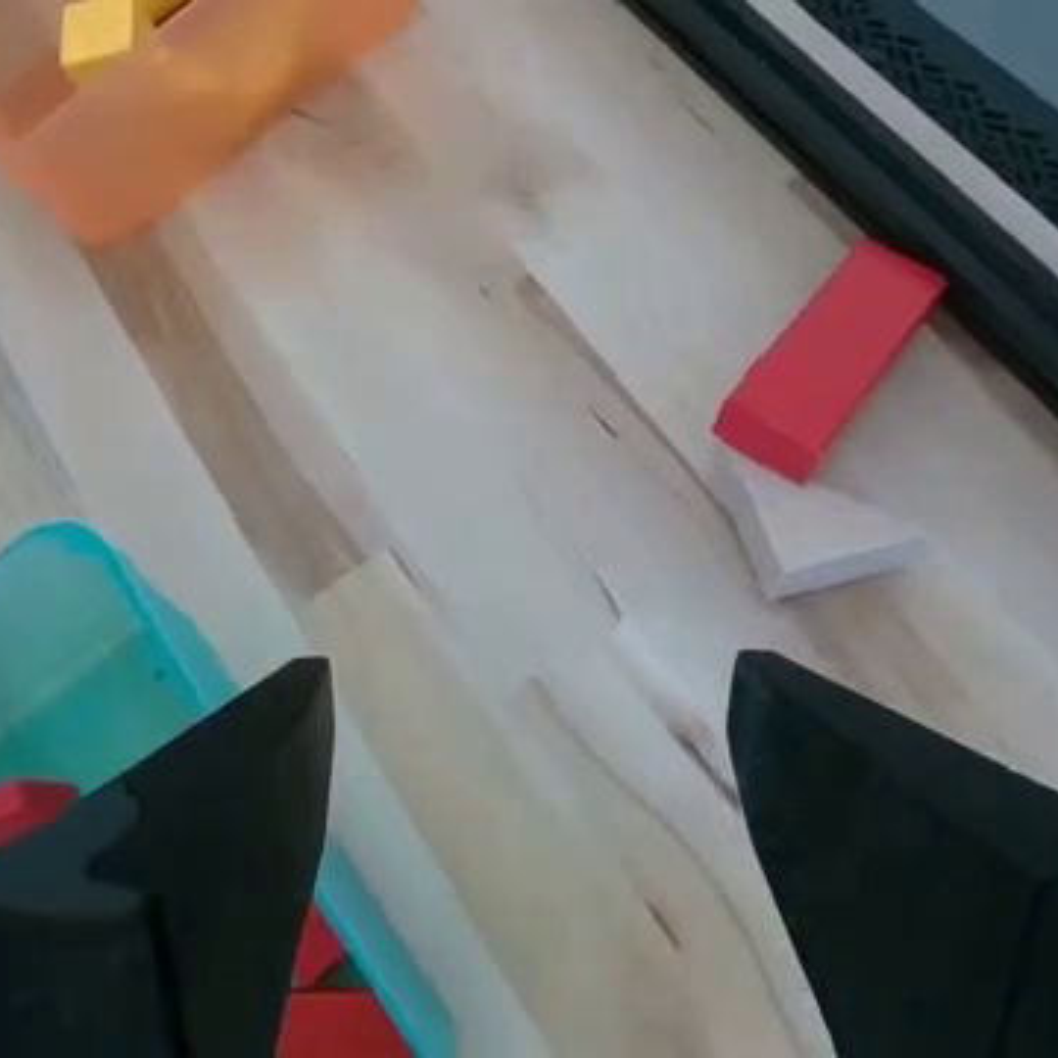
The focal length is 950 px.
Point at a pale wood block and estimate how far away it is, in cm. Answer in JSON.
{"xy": [821, 539], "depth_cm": 25.4}
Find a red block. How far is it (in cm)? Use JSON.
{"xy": [789, 409], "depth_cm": 25.6}
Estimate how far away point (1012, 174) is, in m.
0.605
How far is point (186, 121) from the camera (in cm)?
34.4
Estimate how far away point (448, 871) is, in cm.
27.3
